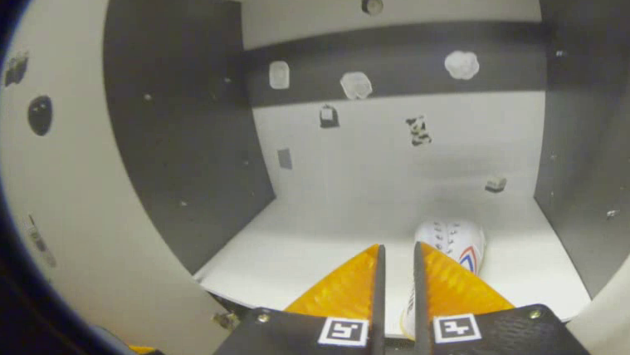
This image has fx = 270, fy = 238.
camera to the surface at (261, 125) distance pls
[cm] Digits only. 48.3
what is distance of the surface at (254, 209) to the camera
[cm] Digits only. 48.7
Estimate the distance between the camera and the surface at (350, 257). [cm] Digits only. 34.6
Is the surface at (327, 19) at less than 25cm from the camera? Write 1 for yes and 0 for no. 0
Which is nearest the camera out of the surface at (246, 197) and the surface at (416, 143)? surface at (416, 143)
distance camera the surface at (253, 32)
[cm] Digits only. 40.1
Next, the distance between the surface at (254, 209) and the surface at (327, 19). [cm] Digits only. 38.8
